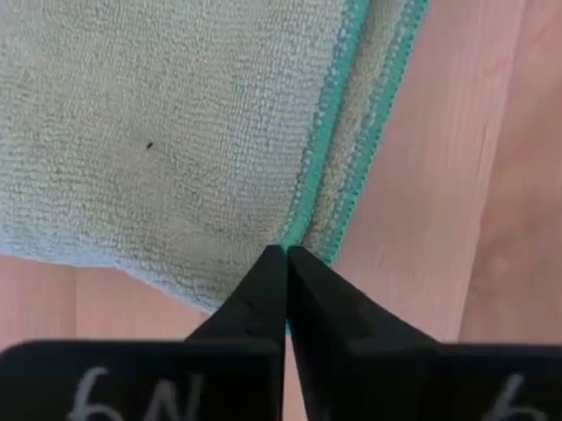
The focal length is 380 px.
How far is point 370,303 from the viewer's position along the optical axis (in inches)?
2.98

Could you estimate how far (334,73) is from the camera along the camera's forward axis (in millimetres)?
115

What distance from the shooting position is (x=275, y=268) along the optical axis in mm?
96

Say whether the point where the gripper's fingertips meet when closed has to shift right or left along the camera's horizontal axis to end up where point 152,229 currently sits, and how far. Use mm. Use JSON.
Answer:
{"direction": "left", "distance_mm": 41}

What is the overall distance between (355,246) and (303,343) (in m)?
0.058

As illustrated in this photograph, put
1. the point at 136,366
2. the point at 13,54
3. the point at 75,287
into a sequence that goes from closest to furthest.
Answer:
1. the point at 136,366
2. the point at 13,54
3. the point at 75,287

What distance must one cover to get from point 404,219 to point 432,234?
1.1cm

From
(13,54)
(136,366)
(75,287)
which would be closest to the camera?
(136,366)

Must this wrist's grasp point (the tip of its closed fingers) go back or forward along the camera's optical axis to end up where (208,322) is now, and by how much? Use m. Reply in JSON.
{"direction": "back", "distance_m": 0.044}

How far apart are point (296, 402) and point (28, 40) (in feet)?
0.506

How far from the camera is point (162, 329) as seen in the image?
0.136 meters

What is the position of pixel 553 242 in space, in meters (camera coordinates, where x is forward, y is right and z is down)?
(0.134, 0.091, 0.011)

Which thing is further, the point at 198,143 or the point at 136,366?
the point at 198,143

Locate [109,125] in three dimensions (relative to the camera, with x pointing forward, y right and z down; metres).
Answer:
(0.115, -0.054, -0.027)

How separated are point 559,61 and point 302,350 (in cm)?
11.9

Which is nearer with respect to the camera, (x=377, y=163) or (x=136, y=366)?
(x=136, y=366)

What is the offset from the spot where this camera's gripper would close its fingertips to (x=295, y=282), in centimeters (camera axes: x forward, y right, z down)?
(-2.0, 0.2, -0.1)

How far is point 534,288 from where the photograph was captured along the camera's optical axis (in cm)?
13.7

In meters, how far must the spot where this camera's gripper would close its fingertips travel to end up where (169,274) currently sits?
0.037

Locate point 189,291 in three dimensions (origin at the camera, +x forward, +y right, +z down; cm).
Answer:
(11.7, -2.9, 2.5)

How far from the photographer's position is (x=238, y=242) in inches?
4.68

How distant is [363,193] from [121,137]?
0.080 meters

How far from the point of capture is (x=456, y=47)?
0.400 feet

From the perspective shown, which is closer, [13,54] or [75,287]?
[13,54]

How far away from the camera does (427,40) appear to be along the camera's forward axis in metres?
0.121

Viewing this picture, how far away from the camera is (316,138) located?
0.383ft
